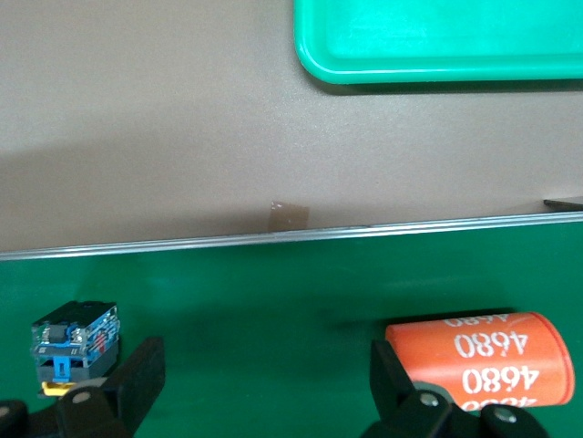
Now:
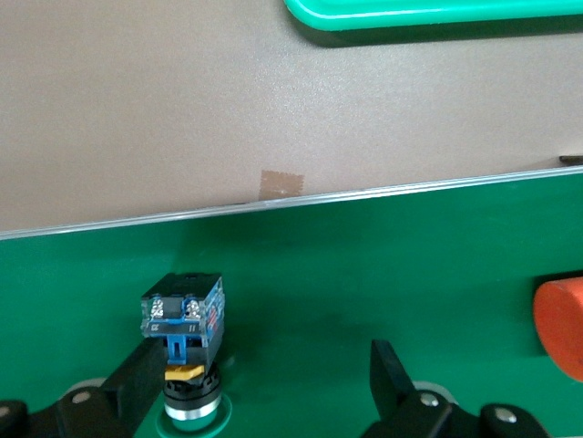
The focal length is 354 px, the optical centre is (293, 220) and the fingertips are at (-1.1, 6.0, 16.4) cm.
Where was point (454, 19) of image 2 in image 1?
[447, 78]
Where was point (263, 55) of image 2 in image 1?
[278, 99]
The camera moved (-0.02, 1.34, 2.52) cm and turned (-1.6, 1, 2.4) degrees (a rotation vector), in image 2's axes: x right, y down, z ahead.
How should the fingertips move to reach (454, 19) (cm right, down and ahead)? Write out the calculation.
Same point in image 1: (447, 78)
Lens distortion: small
With the camera's turn undone = (447, 78) rotated by (1.6, -1, -2.4) degrees = (435, 61)
Parallax in y = 61 - 19 = 42 px
Pixels from centre = 61 - 220 = -159 px
Depth = (focal length * move down - pixels from centre * move ahead) / parallax = (354 * 1.34 - (-159) * 2.52) / 42 = (474.36 - (-400.68)) / 42 = 875.04 / 42 = 20.8 cm
Right of the camera ≈ 9.5 cm
Down from the camera ≈ -12.0 cm
Offset = (right, down, depth) - fingertips = (9.5, -12.0, 20.8) - (-1.1, 6.0, 16.4) = (10.6, -18.0, 4.4) cm
Would the fingertips close on that exact spot? no
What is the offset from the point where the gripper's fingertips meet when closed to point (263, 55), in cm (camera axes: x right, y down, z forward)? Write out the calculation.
Same point in image 1: (278, 99)
Lens distortion: small
With the camera's turn undone = (278, 99) rotated by (1.6, -1, -2.4) degrees = (266, 89)
Parallax in y = 89 - 55 = 34 px
Pixels from centre = 89 - 220 = -131 px
Depth = (focal length * move down - pixels from centre * move ahead) / parallax = (354 * 1.34 - (-131) * 2.52) / 34 = (474.36 - (-330.12)) / 34 = 804.48 / 34 = 23.7 cm
Right of the camera = (x - centre x) * depth / focal length = (263 - 293) * 23.7 / 354 = -2.0 cm
Down from the camera = (y - centre y) * depth / focal length = (55 - 220) * 23.7 / 354 = -11.0 cm
Offset = (right, down, depth) - fingertips = (-2.0, -11.0, 23.7) - (-1.1, 6.0, 16.4) = (-0.9, -17.0, 7.3) cm
Would the fingertips close on that exact spot? no
